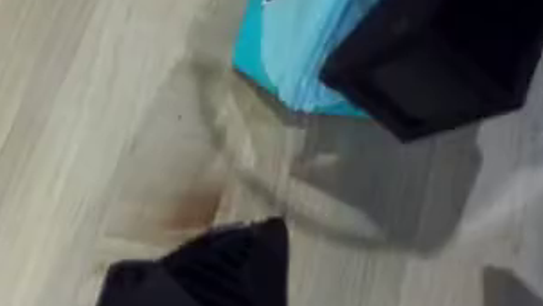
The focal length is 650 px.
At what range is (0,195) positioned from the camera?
0.305 m

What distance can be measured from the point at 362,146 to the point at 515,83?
129 mm

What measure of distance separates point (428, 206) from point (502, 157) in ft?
0.150

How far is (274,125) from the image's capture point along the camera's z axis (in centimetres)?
32.0

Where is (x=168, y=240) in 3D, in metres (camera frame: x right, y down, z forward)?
(-0.047, 0.040, 0.299)

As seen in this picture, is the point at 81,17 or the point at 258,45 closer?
the point at 258,45

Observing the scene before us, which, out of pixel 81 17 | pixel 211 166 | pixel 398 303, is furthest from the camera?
pixel 81 17

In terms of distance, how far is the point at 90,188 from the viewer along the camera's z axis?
307 mm

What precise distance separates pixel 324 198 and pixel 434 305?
0.228 feet

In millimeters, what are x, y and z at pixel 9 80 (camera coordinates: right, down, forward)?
(-127, -35, 325)

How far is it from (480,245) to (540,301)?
0.118ft

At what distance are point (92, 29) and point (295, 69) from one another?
11.7 centimetres

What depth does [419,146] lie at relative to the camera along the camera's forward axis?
31.8cm

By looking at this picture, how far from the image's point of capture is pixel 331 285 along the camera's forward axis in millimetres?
293

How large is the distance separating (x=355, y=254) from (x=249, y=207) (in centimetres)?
5.4

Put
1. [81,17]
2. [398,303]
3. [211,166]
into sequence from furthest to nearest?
[81,17]
[211,166]
[398,303]

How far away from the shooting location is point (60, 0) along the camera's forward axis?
34.1cm

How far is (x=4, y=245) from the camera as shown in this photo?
29.7 centimetres

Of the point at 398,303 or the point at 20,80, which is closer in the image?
the point at 398,303

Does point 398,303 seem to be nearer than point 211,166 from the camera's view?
Yes

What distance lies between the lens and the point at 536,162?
0.316 m

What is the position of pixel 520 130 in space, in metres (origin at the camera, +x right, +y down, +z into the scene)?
(0.124, -0.011, 0.322)

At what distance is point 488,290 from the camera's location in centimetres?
29.3
